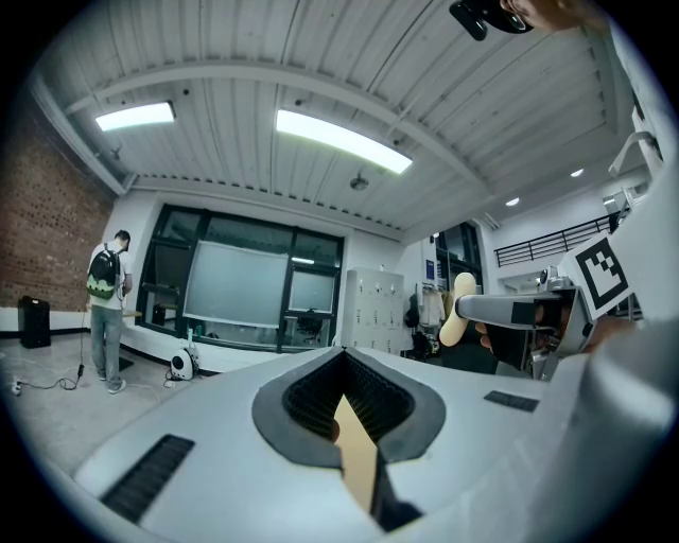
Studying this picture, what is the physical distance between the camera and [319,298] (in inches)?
108.79

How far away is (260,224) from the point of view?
2.617 m

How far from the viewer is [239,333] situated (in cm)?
220.4

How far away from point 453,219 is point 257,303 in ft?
11.137

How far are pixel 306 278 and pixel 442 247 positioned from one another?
4.067 meters

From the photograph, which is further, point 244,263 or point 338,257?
point 338,257

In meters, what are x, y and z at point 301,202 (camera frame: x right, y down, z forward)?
(-0.659, -1.109, 2.498)

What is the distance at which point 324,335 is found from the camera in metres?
2.716

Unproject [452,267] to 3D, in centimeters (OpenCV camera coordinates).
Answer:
(339.8, -2.7, 433.3)

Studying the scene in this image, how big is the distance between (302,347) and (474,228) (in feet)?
25.263

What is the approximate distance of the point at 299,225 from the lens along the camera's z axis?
2.774 meters

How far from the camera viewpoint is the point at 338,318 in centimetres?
265.4

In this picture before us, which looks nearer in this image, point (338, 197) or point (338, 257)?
point (338, 197)

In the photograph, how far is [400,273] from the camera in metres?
3.090

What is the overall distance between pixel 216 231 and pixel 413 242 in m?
3.634

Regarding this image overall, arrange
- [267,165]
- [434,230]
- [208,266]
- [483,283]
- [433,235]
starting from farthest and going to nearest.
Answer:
[483,283] > [433,235] > [434,230] > [208,266] > [267,165]

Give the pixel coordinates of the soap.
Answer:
(454, 326)

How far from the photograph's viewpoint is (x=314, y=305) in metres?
2.705
